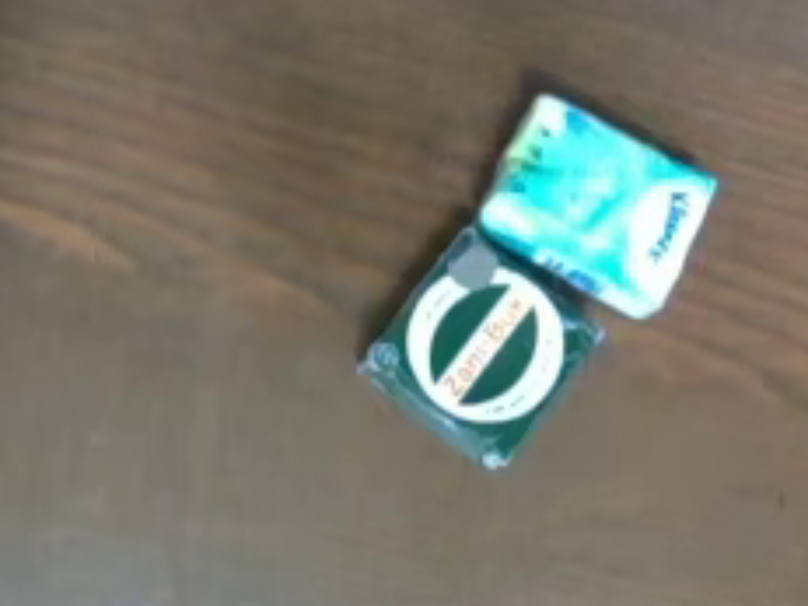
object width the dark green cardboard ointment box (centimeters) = 6.2
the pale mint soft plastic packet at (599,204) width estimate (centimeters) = 7.2
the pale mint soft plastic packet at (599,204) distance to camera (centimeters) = 40.1
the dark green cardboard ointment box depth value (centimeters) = 40.0
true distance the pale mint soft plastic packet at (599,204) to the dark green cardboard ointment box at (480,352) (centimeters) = 6.7
